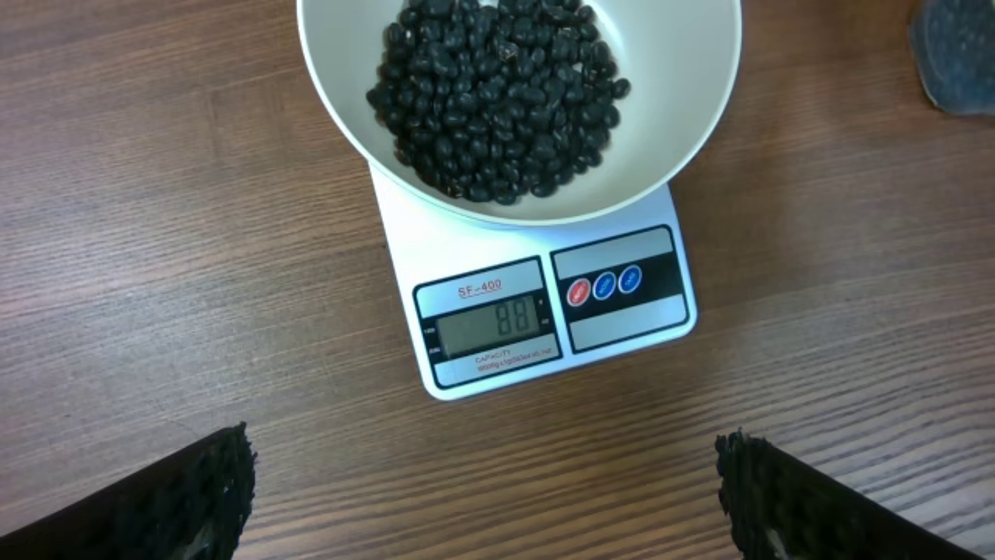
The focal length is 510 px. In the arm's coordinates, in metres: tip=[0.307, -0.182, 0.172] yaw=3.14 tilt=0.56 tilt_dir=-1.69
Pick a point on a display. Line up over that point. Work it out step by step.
Display: at (499, 324)
Going straight down, the gripper lands at: (472, 379)
Gap right in the picture ≈ 0.014 m
Gap up in the picture ≈ 0.028 m
Picture right, in the arm's axes = (cos(yaw), sin(yaw)) = (cos(3.14), sin(3.14)) = (-1.000, 0.002)
Picture up, in the arm's axes = (-sin(yaw), cos(yaw)) = (-0.002, -1.000)
Move = gap right × picture right + gap up × picture up = 0.014 × (-1.000, 0.002) + 0.028 × (-0.002, -1.000) = (-0.014, -0.028) m
Target = tip + move = (0.307, -0.182) + (-0.014, -0.028) = (0.293, -0.210) m
Length of the move = √((-0.014)² + (-0.028)²) = 0.031 m
Lined up to begin with (within 0.02 m)? 0.031 ≥ 0.02, so no
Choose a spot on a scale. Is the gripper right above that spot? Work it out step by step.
Scale: at (534, 301)
Going straight down, the gripper lands at: (472, 379)
Gap right in the picture ≈ 0.032 m
Gap up in the picture ≈ 0.040 m
Picture right, in the arm's axes = (cos(yaw), sin(yaw)) = (cos(3.14), sin(3.14)) = (-1.000, 0.002)
Picture up, in the arm's axes = (-sin(yaw), cos(yaw)) = (-0.002, -1.000)
Move = gap right × picture right + gap up × picture up = 0.032 × (-1.000, 0.002) + 0.040 × (-0.002, -1.000) = (-0.032, -0.040) m
Target = tip + move = (0.307, -0.182) + (-0.032, -0.040) = (0.275, -0.222) m
Length of the move = √((-0.032)² + (-0.040)²) = 0.051 m
Lined up (within 0.02 m)? 0.051 ≥ 0.02, so no
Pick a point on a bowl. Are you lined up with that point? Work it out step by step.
Bowl: at (675, 38)
Going straight down, the gripper lands at: (472, 379)
Gap right in the picture ≈ 0.088 m
Gap up in the picture ≈ 0.157 m
Picture right, in the arm's axes = (cos(yaw), sin(yaw)) = (cos(3.14), sin(3.14)) = (-1.000, 0.002)
Picture up, in the arm's axes = (-sin(yaw), cos(yaw)) = (-0.002, -1.000)
Move = gap right × picture right + gap up × picture up = 0.088 × (-1.000, 0.002) + 0.157 × (-0.002, -1.000) = (-0.088, -0.157) m
Target = tip + move = (0.307, -0.182) + (-0.088, -0.157) = (0.219, -0.339) m
Length of the move = √((-0.088)² + (-0.157)²) = 0.180 m
Lined up (within 0.02 m)? 0.180 ≥ 0.02, so no
